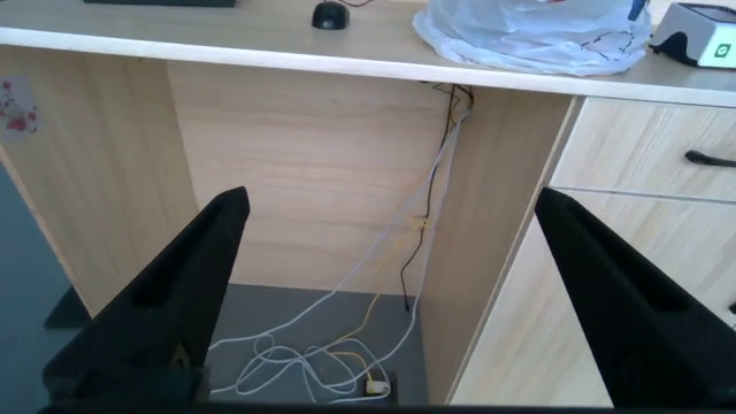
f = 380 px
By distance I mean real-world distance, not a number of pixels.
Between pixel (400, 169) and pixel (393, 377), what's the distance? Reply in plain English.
Estimated: 61.3 centimetres.
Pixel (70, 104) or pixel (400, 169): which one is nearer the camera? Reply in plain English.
That's pixel (70, 104).
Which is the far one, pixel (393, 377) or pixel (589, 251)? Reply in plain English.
That would be pixel (393, 377).
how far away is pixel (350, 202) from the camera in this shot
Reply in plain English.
About 109.9 centimetres.
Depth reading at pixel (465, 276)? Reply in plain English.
That's 81.6 centimetres.
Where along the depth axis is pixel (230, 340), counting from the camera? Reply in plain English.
About 117.3 centimetres from the camera.
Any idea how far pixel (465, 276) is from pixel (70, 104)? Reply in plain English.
Around 80.9 centimetres.
